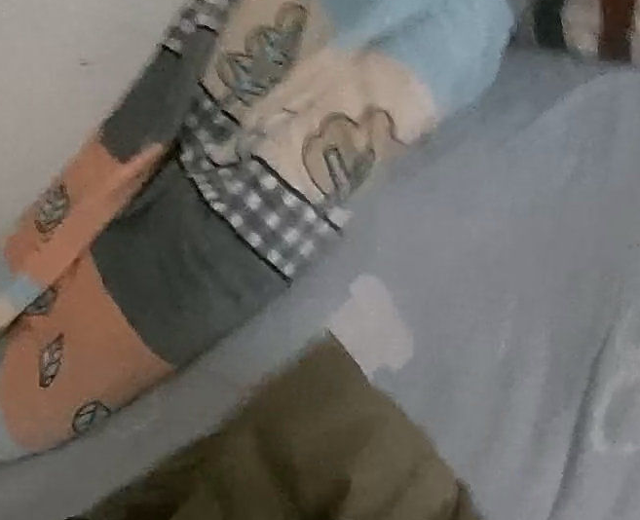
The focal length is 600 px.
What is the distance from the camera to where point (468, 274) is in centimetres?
40.0

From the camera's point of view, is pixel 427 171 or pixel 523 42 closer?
pixel 427 171

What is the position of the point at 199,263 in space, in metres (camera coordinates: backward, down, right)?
(-0.469, 0.002, -0.095)

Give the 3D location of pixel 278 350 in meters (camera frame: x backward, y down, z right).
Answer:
(-0.449, 0.068, -0.032)

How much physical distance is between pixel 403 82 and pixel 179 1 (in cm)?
53.1

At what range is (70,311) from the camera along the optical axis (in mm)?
501

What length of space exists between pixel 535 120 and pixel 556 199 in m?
0.108

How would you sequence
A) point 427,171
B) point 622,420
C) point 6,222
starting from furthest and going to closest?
point 6,222, point 427,171, point 622,420

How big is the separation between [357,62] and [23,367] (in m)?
0.399

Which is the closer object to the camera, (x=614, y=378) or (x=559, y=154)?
(x=614, y=378)

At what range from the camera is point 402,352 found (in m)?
0.383

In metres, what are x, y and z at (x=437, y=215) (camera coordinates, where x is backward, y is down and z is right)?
(-0.460, -0.036, 0.092)

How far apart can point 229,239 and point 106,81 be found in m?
0.532

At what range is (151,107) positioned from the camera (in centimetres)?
57.9

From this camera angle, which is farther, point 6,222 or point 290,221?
point 6,222

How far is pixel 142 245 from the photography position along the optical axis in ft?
1.638

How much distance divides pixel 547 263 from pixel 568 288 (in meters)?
0.028

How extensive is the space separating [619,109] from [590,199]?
109mm

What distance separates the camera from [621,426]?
26.2cm

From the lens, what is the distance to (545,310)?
0.343 metres

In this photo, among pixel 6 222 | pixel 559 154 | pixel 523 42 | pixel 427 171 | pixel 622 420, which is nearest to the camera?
pixel 622 420

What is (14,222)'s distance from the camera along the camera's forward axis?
89.7 centimetres

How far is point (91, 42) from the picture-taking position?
821 millimetres
